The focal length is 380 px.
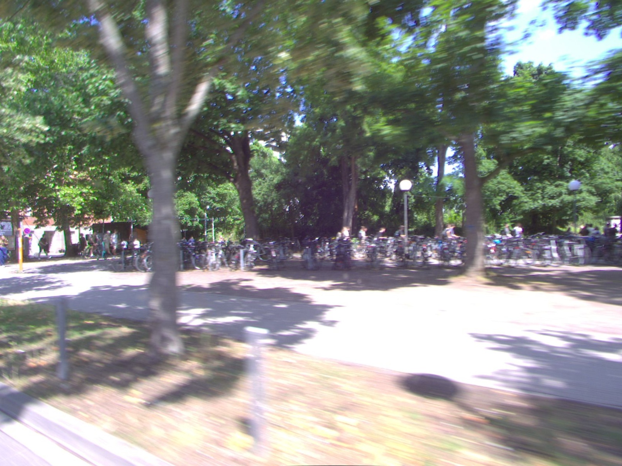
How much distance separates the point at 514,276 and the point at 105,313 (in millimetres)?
10439

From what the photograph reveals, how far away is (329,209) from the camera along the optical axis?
2934cm

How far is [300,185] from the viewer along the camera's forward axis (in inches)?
1115

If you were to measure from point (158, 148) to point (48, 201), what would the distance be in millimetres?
31913

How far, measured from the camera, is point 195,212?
3409cm

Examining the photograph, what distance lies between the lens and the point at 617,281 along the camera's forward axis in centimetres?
951

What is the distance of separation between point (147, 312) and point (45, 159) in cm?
1438

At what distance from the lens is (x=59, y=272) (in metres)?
16.0

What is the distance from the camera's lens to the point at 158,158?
4.23 m

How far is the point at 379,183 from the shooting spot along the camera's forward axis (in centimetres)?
4208

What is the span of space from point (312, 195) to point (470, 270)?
20529 millimetres

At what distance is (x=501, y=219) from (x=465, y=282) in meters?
26.9

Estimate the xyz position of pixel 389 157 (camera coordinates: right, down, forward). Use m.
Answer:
(2.48, -2.28, 11.96)

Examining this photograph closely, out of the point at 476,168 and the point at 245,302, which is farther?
the point at 476,168

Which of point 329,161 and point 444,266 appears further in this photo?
point 329,161

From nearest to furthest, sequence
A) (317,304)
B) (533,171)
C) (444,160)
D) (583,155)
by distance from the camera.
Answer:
(317,304)
(444,160)
(583,155)
(533,171)

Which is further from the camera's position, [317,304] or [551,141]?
[551,141]

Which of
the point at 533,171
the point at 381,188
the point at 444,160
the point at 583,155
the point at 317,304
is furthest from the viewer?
the point at 381,188

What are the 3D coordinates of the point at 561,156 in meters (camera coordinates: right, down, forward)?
(21.15, -6.22, 31.21)

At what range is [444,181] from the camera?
2524cm

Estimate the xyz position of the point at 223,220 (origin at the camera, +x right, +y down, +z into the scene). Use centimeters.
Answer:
(-834, -112, 3723)

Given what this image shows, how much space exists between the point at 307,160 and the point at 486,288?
19855 millimetres

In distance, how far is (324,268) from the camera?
47.9 feet
